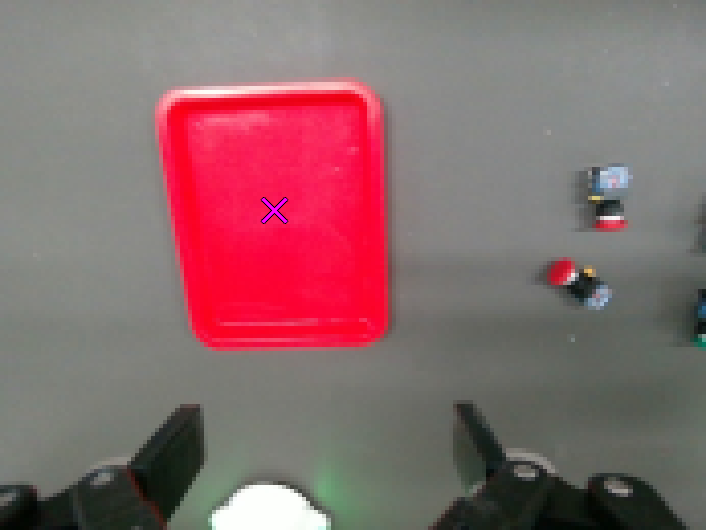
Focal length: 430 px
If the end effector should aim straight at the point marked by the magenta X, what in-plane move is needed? 9.5 cm left, then 10.4 cm up
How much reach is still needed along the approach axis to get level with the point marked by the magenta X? approx. 39.5 cm
